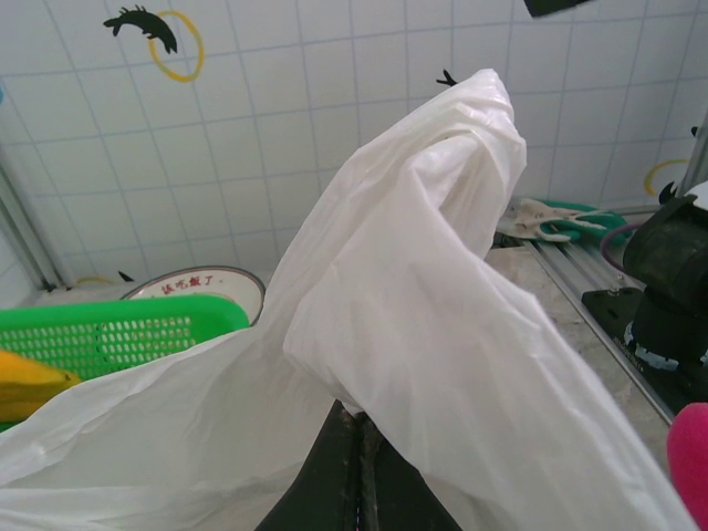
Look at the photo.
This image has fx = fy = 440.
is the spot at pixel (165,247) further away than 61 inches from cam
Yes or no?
No
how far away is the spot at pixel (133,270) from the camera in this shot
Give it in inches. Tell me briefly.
The spot at pixel (133,270) sits about 27.7 inches away.
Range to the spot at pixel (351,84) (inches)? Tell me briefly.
That's 22.7 inches.
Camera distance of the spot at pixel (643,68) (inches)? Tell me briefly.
I'd say 23.1 inches.
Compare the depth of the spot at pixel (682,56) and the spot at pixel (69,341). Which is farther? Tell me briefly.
The spot at pixel (682,56) is farther.
